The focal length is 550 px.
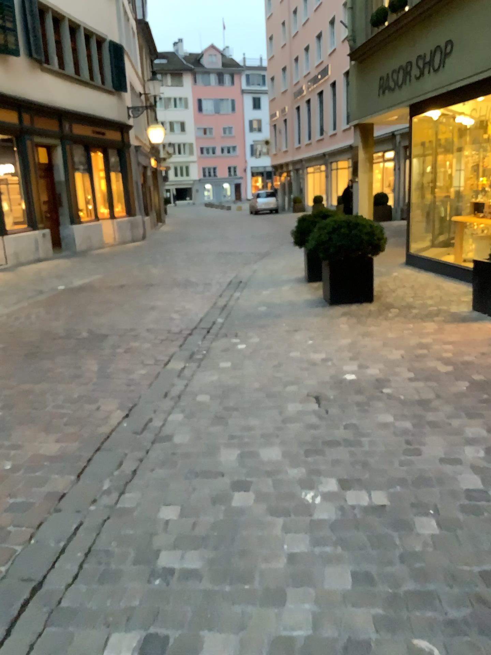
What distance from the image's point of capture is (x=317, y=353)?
4328 mm

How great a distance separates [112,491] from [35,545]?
427 mm

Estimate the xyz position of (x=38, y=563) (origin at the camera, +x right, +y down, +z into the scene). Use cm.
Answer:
(-76, 90, 202)

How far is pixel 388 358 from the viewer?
160 inches

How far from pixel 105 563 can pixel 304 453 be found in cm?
112

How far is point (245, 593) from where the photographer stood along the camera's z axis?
1.79 metres

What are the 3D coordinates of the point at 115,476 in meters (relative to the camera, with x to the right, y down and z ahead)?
(-0.62, 0.74, 2.61)

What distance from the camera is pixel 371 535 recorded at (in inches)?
80.6

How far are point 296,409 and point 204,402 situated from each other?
61cm

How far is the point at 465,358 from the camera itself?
3926 millimetres

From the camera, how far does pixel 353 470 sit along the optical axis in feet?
8.26

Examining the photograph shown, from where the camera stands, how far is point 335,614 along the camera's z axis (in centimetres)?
168

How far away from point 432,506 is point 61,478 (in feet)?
5.51

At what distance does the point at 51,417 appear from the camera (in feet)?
10.9

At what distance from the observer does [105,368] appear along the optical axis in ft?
13.8

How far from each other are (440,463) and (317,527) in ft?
2.49

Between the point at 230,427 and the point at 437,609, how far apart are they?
1594 mm

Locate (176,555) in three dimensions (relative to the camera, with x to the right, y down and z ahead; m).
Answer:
(-0.25, 0.86, 2.00)
